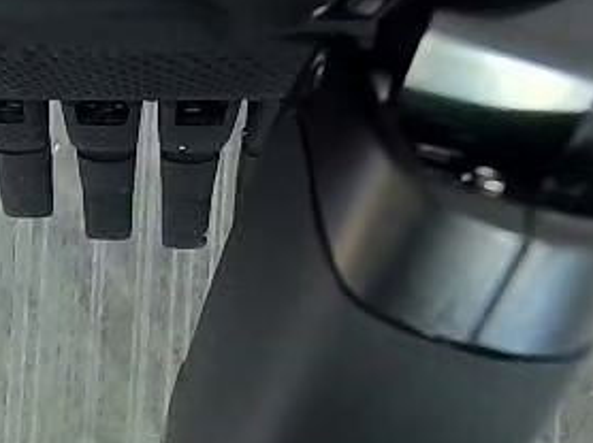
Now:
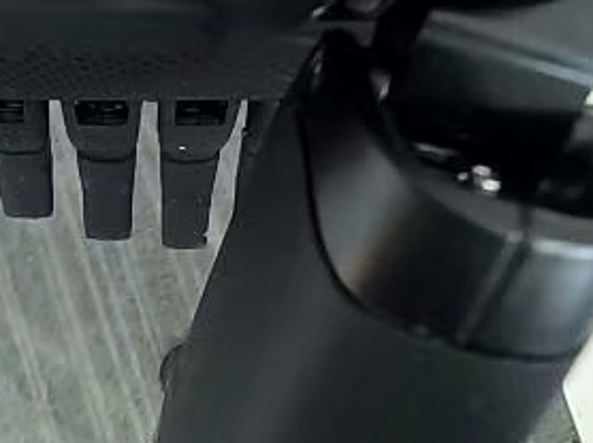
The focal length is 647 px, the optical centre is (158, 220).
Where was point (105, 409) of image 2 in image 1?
[146, 347]
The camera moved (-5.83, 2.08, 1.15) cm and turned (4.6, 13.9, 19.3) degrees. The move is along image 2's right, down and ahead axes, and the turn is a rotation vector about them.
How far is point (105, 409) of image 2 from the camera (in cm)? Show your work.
In image 1: (146, 347)
Lens distortion: small
With the camera's turn undone = (146, 347) rotated by (-4.6, -13.9, -19.3) degrees = (41, 429)
Parallax in x = 41 − 105 = -64 px
Pixels from centre = 41 − 158 = -117 px
Depth = (focal length × move right − pixels from centre × move ahead) ÷ parallax = (647 × (-5.83) − (-117) × 1.15) ÷ (-64) = (-3772.01 − (-134.55)) ÷ (-64) = -3637.46 ÷ (-64) = 56.8 cm
